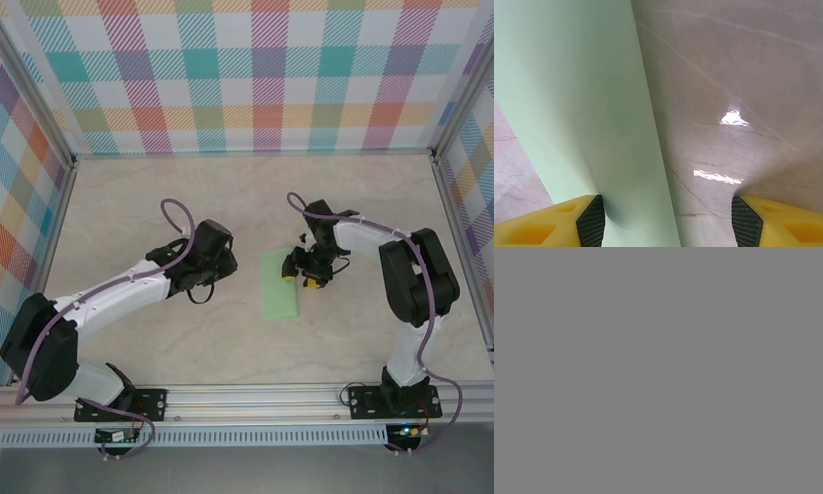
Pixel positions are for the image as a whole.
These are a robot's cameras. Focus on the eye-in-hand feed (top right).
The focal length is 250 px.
| the sheet at 559,72 L/R of the jaws | left |
| the sheet at 559,72 forward separation from the fingertips along the tool axis | 0.020 metres |
